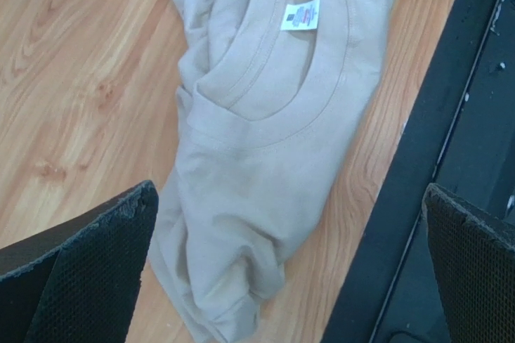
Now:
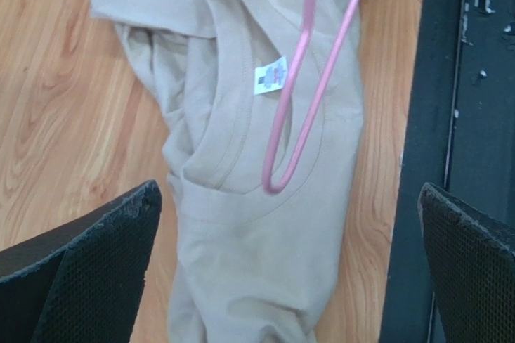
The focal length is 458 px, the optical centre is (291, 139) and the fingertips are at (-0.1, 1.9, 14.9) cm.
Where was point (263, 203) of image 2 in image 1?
[266, 134]
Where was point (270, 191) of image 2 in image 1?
[275, 125]
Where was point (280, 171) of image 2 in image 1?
[289, 108]
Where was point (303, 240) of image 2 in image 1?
[296, 177]
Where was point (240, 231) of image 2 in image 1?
[239, 154]
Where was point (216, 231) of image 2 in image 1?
[217, 148]
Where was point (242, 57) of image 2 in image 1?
out of view
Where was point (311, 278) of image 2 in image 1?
[295, 213]
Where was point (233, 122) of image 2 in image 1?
[254, 51]
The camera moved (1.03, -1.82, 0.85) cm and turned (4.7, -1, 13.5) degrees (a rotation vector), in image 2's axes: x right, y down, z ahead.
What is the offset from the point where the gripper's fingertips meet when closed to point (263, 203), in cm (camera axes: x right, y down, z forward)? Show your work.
Same point in image 1: (266, 134)
Lens distortion: small
Corrected for the turn = (266, 134) rotated by (-4.7, 1, -13.5) degrees = (278, 176)
Parallax in y = 176 - 203 = -27 px
Pixels from centre = 176 - 139 = 37 px
Depth = (focal length * move down - pixels from centre * move ahead) / parallax = (458 * (-1.82) - 37 * 0.85) / (-27) = (-833.56 - 31.45) / (-27) = -865.01 / (-27) = 32.0 cm
Right of the camera = (x - centre x) * depth / focal length = (263 - 291) * 32.0 / 458 = -2.0 cm
Down from the camera = (y - centre y) * depth / focal length = (203 - 139) * 32.0 / 458 = 4.5 cm
From the fingertips = (right, down, depth) - fingertips = (-2.0, 4.5, 32.0) - (-0.1, 1.9, 14.9) = (-1.9, 2.6, 17.1) cm
Would closing now pinch that exact spot? no
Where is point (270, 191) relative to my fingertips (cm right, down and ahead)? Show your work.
Same point in image 1: (275, 125)
Lens distortion: small
Corrected for the turn = (275, 125) rotated by (-4.7, 1, -13.5) degrees = (284, 165)
Parallax in y = 165 - 191 = -26 px
Pixels from centre = 165 - 139 = 26 px
Depth = (focal length * move down - pixels from centre * move ahead) / parallax = (458 * (-1.82) - 26 * 0.85) / (-26) = (-833.56 - 22.1) / (-26) = -855.66 / (-26) = 32.9 cm
Right of the camera = (x - centre x) * depth / focal length = (270 - 291) * 32.9 / 458 = -1.5 cm
Down from the camera = (y - centre y) * depth / focal length = (191 - 139) * 32.9 / 458 = 3.7 cm
From the fingertips = (right, down, depth) - fingertips = (-1.5, 3.7, 32.9) - (-0.1, 1.9, 14.9) = (-1.4, 1.8, 18.0) cm
Would closing now pinch that exact spot? no
